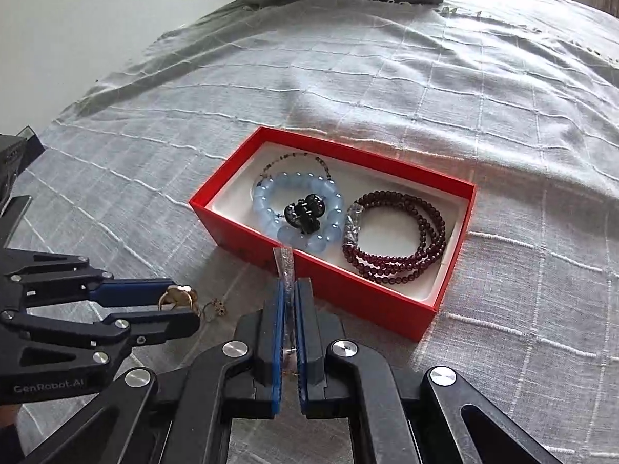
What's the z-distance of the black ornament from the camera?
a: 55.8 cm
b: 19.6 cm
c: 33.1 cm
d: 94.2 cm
b
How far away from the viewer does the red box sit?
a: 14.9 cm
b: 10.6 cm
a
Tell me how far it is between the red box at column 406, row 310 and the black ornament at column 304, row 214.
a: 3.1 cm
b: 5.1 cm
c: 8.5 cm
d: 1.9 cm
c
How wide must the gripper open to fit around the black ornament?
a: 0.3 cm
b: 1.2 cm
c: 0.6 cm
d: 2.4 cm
d
